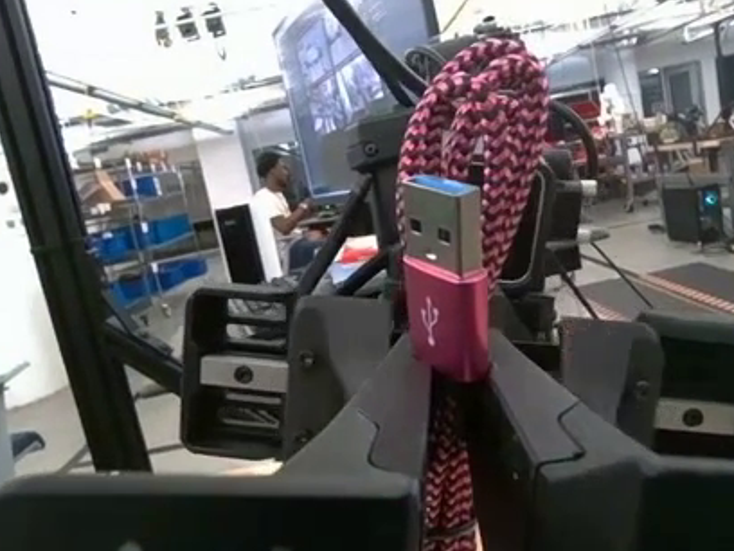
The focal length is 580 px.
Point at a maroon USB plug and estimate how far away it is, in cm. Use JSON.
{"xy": [447, 274], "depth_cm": 9.0}
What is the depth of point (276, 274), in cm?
186.8
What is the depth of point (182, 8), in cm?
448.9
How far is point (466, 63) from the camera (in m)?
0.100
